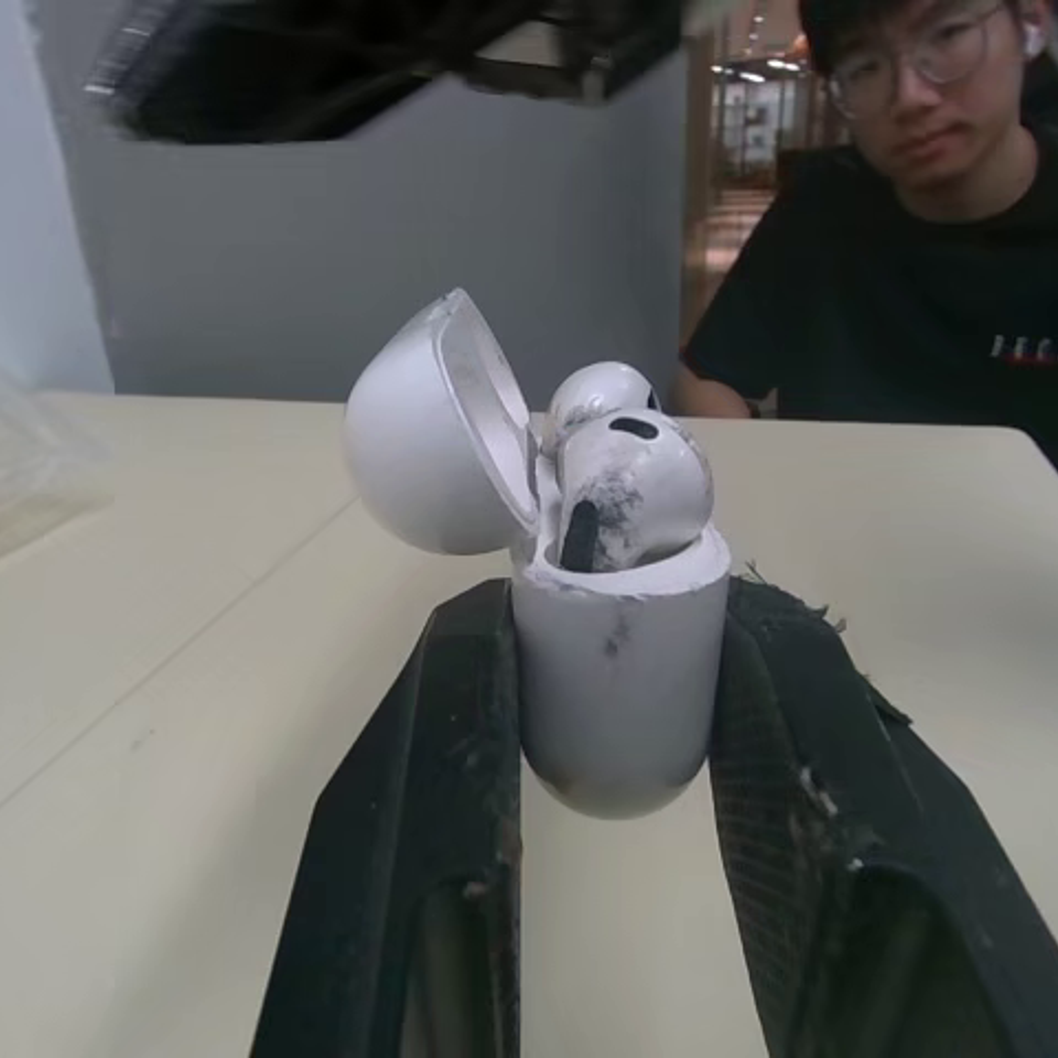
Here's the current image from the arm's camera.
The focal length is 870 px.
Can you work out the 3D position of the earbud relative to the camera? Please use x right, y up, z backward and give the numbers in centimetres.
0.9, 0.4, -7.8
